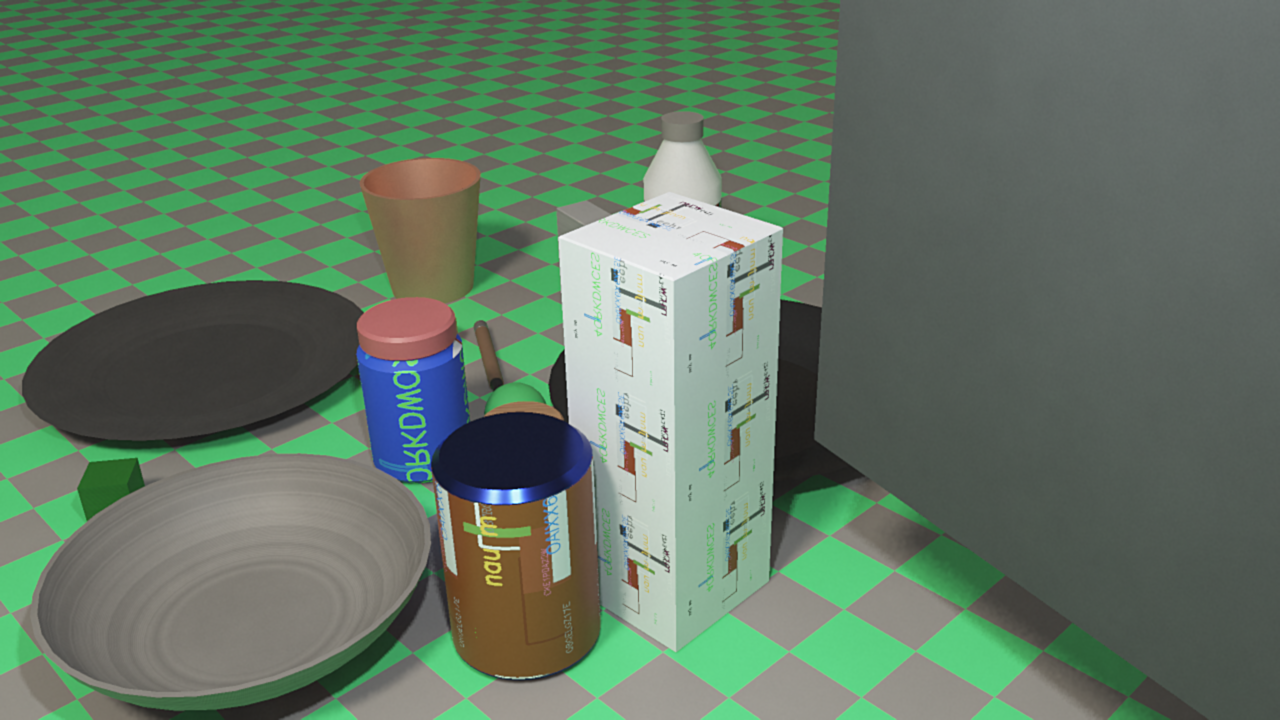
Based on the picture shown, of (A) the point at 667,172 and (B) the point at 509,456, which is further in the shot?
(A) the point at 667,172

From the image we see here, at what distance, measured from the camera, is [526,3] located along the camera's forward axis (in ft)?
6.078

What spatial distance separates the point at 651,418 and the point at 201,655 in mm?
255

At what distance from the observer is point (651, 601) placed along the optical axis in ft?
1.926

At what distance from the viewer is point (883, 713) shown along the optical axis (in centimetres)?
55.2

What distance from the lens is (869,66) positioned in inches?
17.75

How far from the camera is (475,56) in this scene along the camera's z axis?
62.33 inches

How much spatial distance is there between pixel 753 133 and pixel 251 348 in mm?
622

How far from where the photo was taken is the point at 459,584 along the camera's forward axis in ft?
1.819

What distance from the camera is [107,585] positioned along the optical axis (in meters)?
0.612

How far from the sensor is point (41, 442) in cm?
77.0

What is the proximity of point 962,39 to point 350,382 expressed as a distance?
0.538 m

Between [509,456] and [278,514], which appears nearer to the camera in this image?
[509,456]

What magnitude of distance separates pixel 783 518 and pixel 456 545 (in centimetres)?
21.6

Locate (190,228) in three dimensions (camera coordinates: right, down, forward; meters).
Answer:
(-0.404, -0.118, 1.081)

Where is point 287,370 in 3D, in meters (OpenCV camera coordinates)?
(-0.246, 0.007, 0.839)

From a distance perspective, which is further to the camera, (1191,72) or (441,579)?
(441,579)
